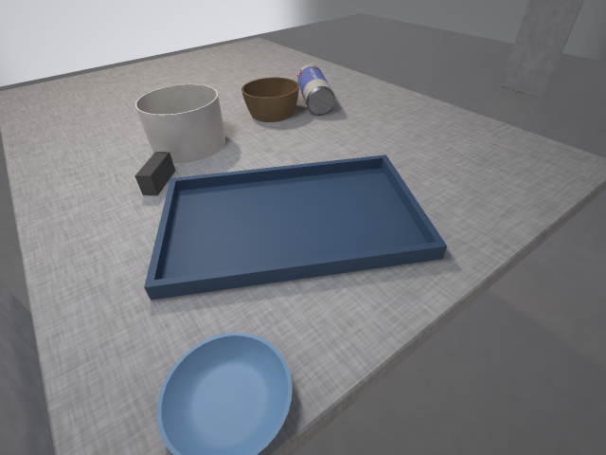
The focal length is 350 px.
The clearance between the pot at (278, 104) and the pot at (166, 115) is 6.1 cm.
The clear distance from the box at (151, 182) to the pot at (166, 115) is 2.1 cm.
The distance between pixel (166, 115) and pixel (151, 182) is 9.9 cm.
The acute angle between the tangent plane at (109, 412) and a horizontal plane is 0°.
